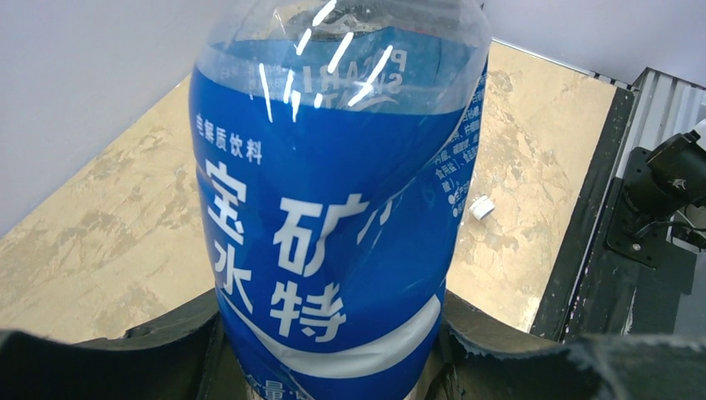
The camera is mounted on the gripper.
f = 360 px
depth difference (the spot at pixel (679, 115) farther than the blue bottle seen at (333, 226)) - 0.554 m
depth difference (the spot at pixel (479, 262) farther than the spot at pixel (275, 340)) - 0.430 m
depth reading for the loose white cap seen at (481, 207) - 0.493 m
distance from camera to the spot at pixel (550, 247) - 0.507 m
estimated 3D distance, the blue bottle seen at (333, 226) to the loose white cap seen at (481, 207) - 0.470 m
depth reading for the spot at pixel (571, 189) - 0.551 m
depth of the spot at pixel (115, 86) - 0.571 m
